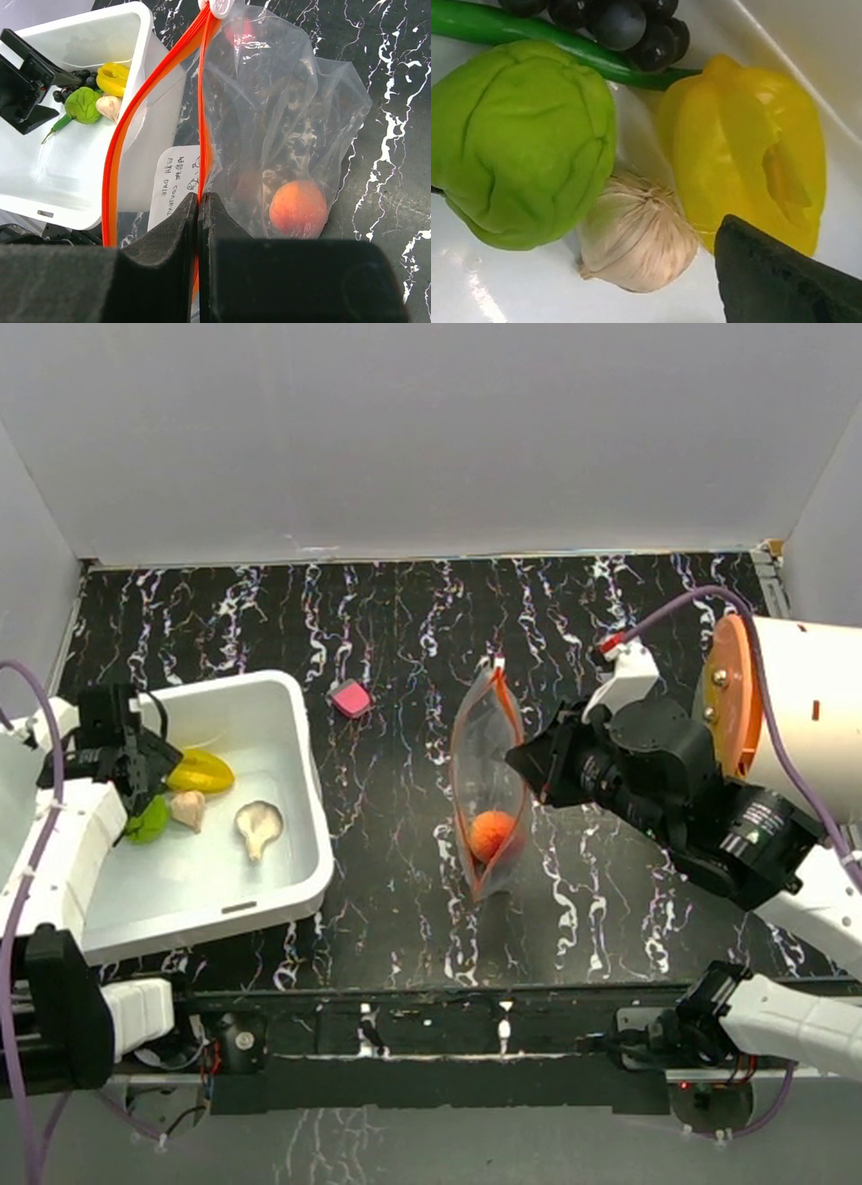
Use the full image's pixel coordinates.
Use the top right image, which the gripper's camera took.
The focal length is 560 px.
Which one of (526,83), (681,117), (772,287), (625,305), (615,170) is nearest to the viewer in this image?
(772,287)

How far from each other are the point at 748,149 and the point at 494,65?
88 mm

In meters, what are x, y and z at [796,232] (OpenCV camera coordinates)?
(0.053, 0.025, 0.208)

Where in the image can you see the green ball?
[514,145]

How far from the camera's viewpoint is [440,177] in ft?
0.516

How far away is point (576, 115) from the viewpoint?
0.167 m

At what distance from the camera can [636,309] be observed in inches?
9.89

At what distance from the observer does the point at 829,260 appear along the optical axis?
0.274 m

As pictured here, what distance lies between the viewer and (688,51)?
22.6cm

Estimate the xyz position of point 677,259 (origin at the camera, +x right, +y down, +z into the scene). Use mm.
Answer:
(10, 35, 204)

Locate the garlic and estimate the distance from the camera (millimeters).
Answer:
(636,234), 196 millimeters

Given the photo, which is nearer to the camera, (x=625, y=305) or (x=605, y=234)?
(x=605, y=234)

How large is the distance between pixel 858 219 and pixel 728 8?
0.399 ft

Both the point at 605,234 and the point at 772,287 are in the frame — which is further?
the point at 605,234

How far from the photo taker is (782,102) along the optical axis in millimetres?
194

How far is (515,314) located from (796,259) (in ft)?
0.509

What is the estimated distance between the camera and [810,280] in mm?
102

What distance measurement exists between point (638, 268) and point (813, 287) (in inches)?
4.19

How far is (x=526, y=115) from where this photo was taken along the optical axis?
0.519 feet
